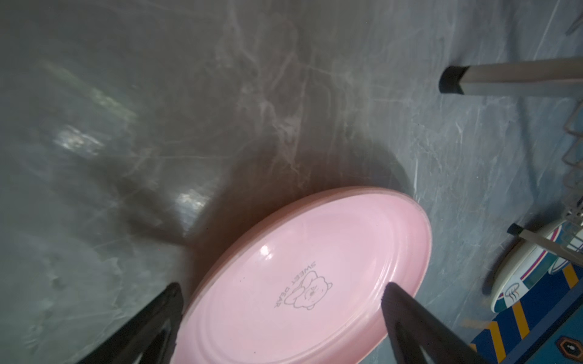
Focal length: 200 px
Input: Depth comparison between pixel (59,237) and pixel (503,14): which is farther?
Output: Pixel (503,14) is the more distant one.
Input: How far away from the viewer does pixel (303,66) sit?
Output: Estimated at 10.0 cm.
Input: What distance separates pixel (113,338) from the camera?
Output: It's roughly 6.2 cm from the lens.
